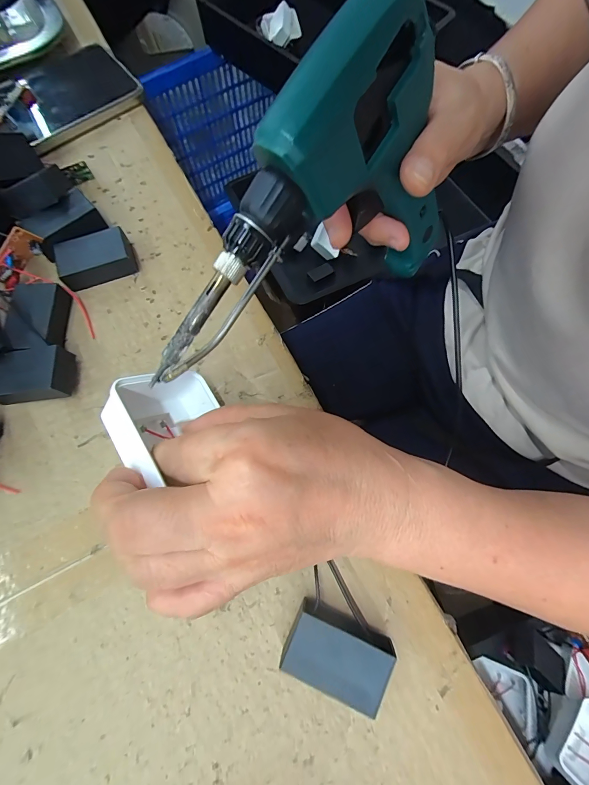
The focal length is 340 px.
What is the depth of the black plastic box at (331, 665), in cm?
16.9
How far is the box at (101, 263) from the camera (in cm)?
24.2
